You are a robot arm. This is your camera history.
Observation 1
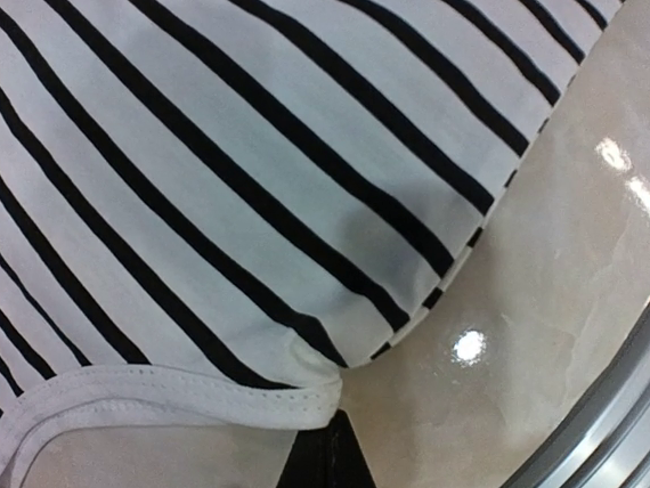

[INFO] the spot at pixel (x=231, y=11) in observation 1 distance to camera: 9.0 cm
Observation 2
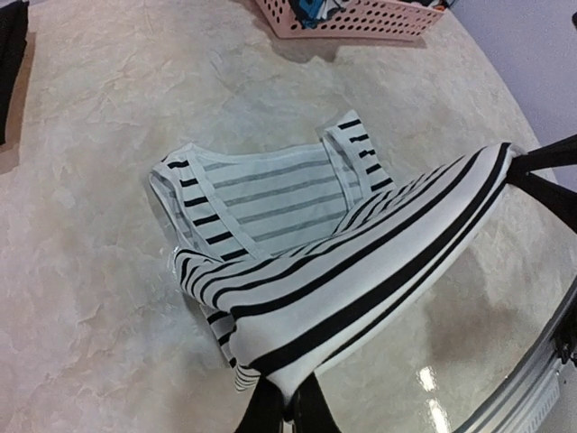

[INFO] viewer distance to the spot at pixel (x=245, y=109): 29.8 cm
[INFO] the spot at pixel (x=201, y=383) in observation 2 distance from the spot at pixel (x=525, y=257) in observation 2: 45.4 cm
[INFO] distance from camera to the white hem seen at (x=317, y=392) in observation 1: 9.4 cm
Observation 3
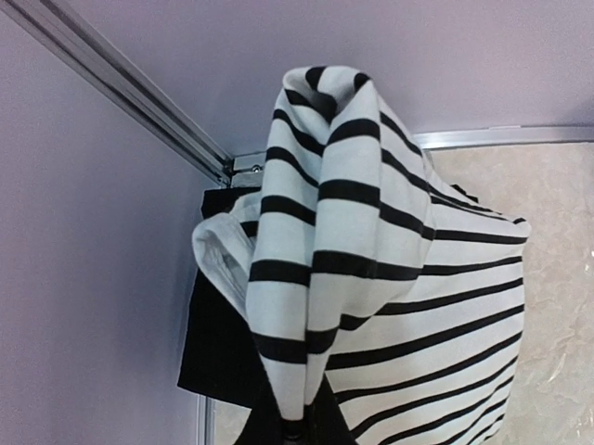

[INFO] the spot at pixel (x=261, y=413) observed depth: 6.6 cm
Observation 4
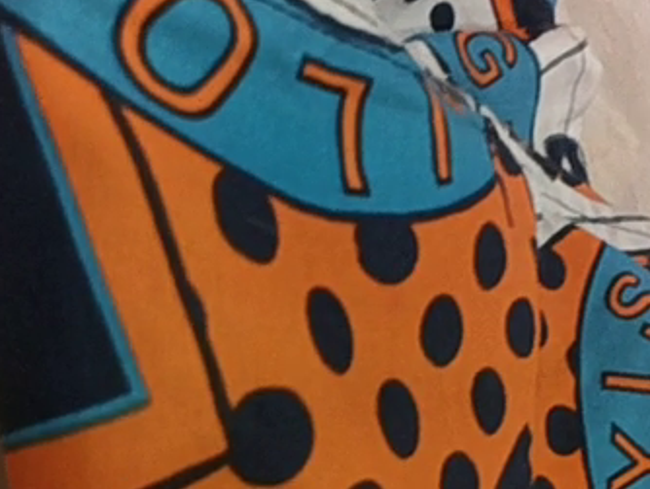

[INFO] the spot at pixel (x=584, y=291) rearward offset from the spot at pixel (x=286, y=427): 8.9 cm
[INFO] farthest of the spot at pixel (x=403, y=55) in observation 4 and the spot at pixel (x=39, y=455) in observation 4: The spot at pixel (x=403, y=55) in observation 4
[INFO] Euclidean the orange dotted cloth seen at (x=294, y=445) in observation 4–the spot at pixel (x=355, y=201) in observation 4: 3.6 cm
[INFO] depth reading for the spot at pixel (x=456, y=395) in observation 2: 26.1 cm
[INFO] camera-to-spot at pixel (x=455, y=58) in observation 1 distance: 9.0 cm
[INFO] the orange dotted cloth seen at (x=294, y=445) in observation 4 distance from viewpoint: 8.0 cm
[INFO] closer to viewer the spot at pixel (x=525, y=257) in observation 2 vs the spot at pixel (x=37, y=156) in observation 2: The spot at pixel (x=37, y=156) in observation 2
